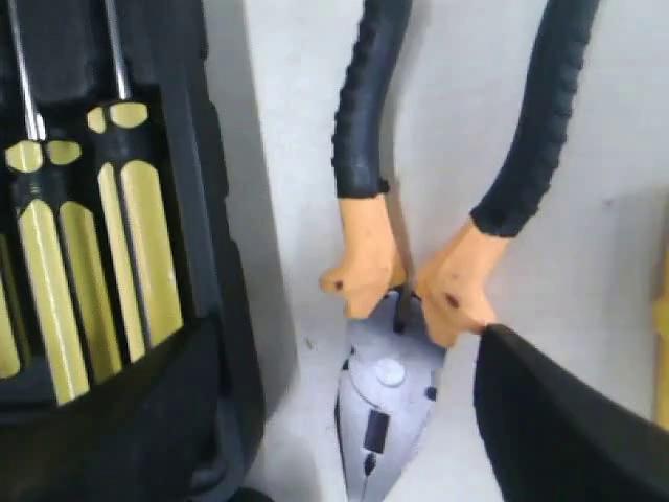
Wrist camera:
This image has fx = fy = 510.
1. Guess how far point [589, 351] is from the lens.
13.6 centimeters
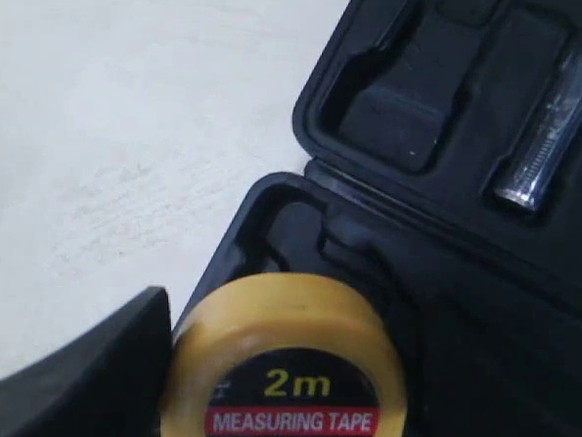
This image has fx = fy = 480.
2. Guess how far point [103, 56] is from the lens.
22.2 centimeters
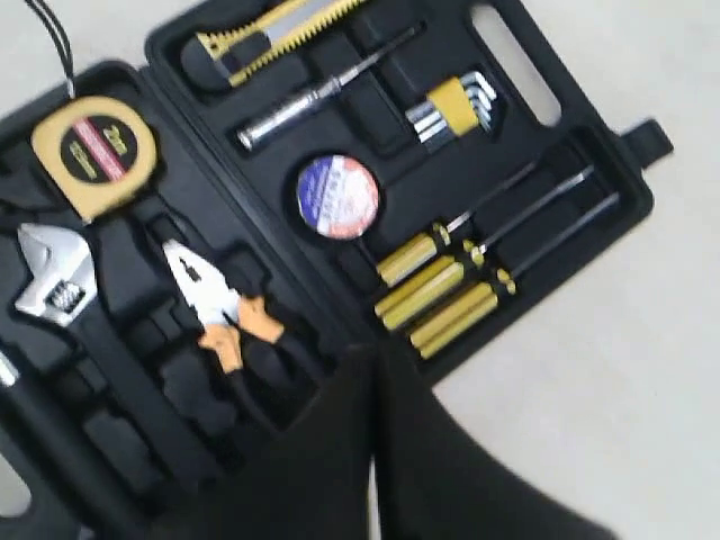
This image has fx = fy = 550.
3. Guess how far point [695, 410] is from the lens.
40.6 centimeters
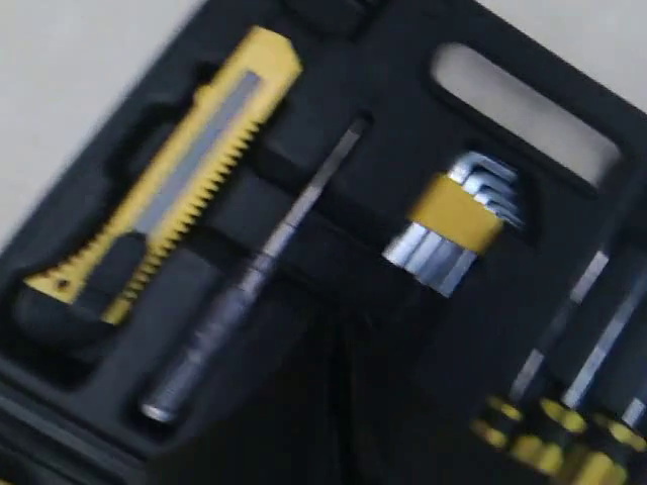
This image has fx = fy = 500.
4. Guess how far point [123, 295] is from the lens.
18.7 centimeters
